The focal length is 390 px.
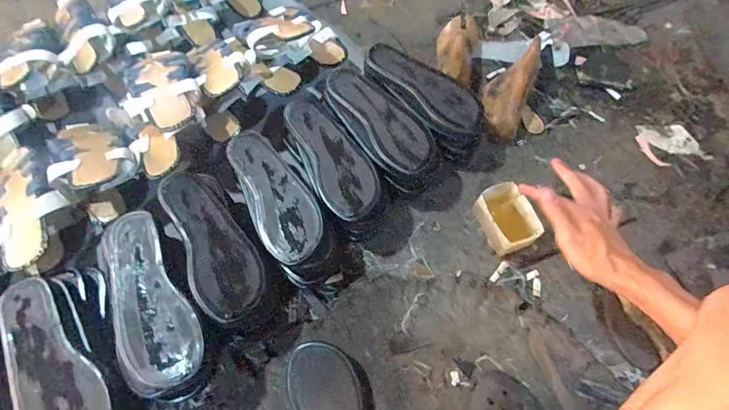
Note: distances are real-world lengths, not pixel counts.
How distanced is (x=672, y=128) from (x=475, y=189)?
15.82 inches

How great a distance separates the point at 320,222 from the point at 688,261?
57.0cm

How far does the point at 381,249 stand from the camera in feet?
2.113

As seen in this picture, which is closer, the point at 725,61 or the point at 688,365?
the point at 688,365

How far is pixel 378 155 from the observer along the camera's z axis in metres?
0.608

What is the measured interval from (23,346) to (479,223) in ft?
2.081

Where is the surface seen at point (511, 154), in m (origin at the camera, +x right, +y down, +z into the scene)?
(0.267, -0.091, 0.717)

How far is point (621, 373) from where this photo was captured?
537mm

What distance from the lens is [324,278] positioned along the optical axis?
0.602 metres

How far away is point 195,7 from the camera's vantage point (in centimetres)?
83.2

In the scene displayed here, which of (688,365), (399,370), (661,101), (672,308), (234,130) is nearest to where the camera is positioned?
(688,365)

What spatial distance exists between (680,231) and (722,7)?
56.8 cm

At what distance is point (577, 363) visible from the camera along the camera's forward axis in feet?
1.792

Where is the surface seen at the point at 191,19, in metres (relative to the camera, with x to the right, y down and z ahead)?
(-0.359, -0.386, 0.817)

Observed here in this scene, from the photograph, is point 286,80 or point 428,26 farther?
point 428,26

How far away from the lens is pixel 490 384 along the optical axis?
0.502m

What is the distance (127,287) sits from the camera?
491 millimetres

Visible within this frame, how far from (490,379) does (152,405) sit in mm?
443

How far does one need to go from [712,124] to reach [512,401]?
2.147 feet

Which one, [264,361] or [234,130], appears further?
[234,130]

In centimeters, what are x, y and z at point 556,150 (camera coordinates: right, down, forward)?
(35.1, -9.9, 71.8)

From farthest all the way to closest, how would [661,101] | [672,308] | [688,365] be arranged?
[661,101] > [672,308] > [688,365]

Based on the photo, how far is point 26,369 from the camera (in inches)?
17.87
